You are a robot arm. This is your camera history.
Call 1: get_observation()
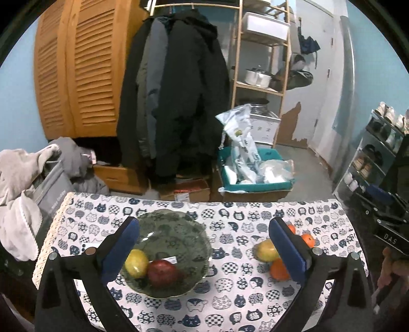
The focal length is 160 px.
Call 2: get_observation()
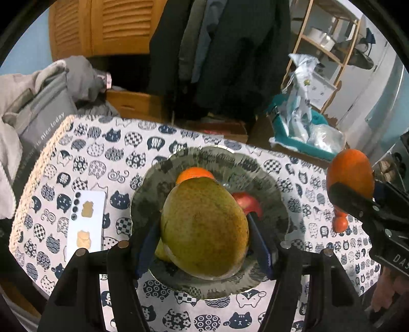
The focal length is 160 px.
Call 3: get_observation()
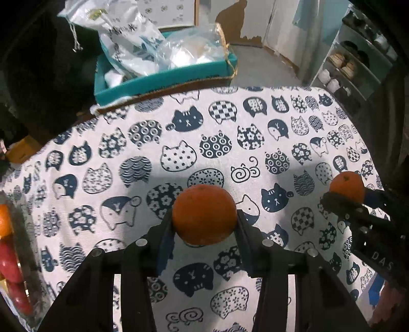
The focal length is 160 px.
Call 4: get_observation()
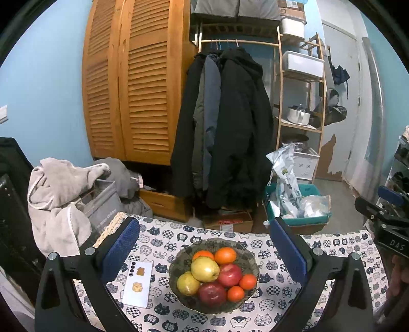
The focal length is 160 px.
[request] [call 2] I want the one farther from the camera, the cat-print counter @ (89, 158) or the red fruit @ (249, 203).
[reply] Between the cat-print counter @ (89, 158) and the red fruit @ (249, 203), the greater distance from the camera belongs to the cat-print counter.
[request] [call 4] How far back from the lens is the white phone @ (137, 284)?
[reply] The camera sees the white phone @ (137, 284) at a depth of 335 millimetres.
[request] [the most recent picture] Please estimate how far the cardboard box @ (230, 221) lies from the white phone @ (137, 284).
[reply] The distance separating the cardboard box @ (230, 221) and the white phone @ (137, 284) is roughly 671 millimetres.
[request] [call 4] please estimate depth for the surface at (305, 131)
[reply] The z-distance from the camera to the surface at (305, 131) is 966 millimetres.
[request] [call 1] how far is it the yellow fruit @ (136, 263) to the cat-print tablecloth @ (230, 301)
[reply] The actual distance between the yellow fruit @ (136, 263) and the cat-print tablecloth @ (230, 301) is close to 228 millimetres.
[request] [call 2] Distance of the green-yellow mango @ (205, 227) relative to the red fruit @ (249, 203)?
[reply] Between the red fruit @ (249, 203) and the green-yellow mango @ (205, 227), the distance is 148 millimetres.
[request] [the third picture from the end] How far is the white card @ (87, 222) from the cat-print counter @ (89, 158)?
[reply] A straight line from the white card @ (87, 222) to the cat-print counter @ (89, 158) would be 135 millimetres long.
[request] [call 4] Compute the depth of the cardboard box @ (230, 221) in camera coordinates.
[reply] Looking through the camera, the cardboard box @ (230, 221) is about 910 millimetres away.
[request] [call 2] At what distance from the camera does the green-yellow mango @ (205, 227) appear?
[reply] Looking through the camera, the green-yellow mango @ (205, 227) is about 81 millimetres away.
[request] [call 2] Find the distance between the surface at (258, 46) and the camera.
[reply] The range from the camera to the surface at (258, 46) is 338 millimetres.
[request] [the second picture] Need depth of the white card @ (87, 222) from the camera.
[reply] Looking through the camera, the white card @ (87, 222) is about 205 millimetres away.
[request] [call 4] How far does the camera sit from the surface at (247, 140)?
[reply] The camera depth at the surface at (247, 140) is 643 millimetres.
